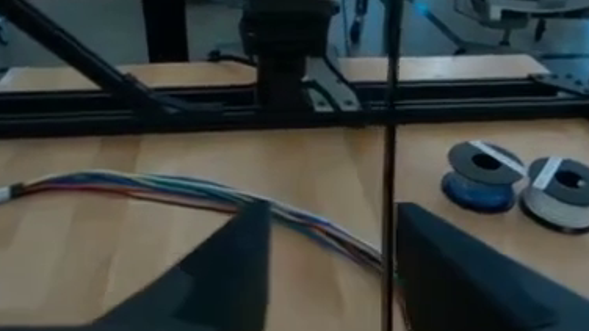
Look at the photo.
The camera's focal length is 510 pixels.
Q1. How far is point 569,297 away from point 575,3?
[A] 631 mm
[B] 325 mm
[C] 2379 mm
[D] 1226 mm
A1. [C]

Q2. Compute the depth of point 575,3 in camera coordinates.
[A] 2051 mm
[B] 3202 mm
A2. [A]

Q3. Which is the more faraway one, point 530,229 or point 370,24?
[A] point 370,24
[B] point 530,229
A3. [A]

